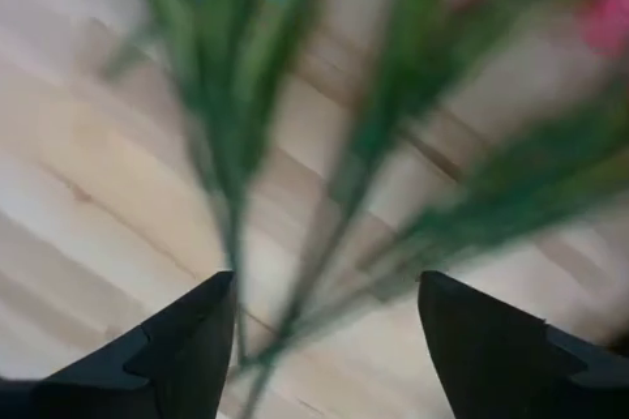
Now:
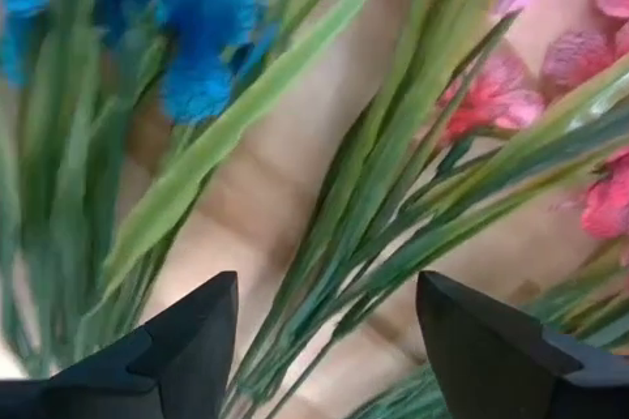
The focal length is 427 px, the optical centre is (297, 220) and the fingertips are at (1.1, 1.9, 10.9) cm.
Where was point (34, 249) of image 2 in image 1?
[204, 106]
